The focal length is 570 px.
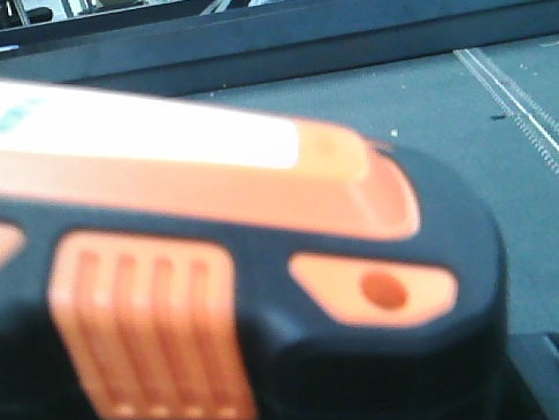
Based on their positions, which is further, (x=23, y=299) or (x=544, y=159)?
(x=544, y=159)

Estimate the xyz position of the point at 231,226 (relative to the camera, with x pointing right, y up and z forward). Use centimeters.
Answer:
(-0.6, -0.2, 7.7)

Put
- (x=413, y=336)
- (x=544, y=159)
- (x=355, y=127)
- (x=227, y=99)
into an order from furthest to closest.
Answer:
(x=227, y=99) > (x=355, y=127) > (x=544, y=159) > (x=413, y=336)

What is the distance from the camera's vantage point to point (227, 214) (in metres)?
0.078

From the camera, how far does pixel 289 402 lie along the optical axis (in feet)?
0.208

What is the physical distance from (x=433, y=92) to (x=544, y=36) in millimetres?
198

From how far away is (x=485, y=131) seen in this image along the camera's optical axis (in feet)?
1.548

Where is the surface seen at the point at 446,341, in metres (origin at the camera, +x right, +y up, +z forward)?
(0.018, -0.014, 0.060)

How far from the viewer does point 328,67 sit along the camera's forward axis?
693mm

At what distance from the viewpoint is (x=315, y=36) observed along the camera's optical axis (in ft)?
2.225

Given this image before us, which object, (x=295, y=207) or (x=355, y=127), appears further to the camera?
(x=355, y=127)

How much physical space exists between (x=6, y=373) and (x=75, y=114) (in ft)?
0.130

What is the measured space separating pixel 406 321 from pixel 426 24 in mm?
663

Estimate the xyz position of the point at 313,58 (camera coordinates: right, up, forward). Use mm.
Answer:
(41, 184, 690)

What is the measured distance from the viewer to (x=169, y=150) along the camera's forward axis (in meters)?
0.085

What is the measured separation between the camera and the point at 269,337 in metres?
0.064

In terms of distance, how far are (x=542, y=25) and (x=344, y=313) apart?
69.5cm

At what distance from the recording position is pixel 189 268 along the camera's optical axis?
7.2 centimetres

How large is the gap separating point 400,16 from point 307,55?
0.382 ft

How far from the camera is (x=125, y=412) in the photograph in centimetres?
7.3

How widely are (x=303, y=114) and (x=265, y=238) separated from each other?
1.708 feet

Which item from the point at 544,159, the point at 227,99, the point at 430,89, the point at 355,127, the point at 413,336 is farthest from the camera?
the point at 227,99

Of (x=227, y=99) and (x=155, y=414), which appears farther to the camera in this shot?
(x=227, y=99)
